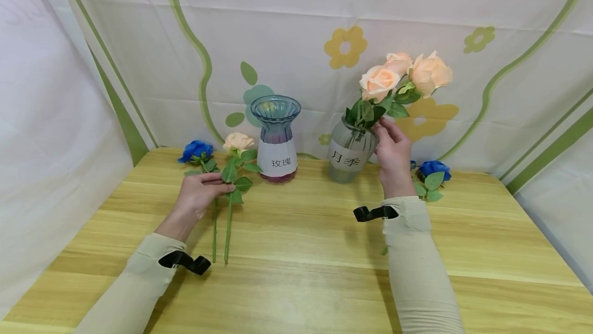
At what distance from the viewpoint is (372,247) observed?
45.5 cm

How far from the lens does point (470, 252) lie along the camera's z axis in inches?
18.13

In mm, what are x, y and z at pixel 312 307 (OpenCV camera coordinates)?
(27, 263, 370)

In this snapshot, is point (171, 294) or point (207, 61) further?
point (207, 61)

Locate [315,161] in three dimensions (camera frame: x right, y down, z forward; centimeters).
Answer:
(5.5, -1.6, 63.6)

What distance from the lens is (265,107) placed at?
0.468 m

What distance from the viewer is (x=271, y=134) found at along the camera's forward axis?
45.7 centimetres

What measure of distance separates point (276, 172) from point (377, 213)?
0.248 m

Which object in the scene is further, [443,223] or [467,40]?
[443,223]

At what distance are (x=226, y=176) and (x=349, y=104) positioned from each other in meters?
0.336

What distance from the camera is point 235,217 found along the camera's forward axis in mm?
488

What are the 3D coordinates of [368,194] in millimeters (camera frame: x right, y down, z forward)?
(183, 79, 559)

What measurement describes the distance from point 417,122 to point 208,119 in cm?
53.1

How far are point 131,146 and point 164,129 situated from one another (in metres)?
0.096

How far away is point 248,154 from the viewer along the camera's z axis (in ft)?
1.831

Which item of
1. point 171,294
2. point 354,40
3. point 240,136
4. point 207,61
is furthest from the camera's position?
point 240,136

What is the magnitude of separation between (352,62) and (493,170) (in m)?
0.542

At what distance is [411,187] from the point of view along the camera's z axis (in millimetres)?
379

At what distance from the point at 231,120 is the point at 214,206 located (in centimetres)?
24.6

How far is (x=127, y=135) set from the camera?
0.562 meters

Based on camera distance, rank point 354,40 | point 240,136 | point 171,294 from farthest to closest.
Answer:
point 240,136
point 354,40
point 171,294

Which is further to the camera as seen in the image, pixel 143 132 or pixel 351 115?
pixel 143 132

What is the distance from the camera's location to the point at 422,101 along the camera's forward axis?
507 millimetres
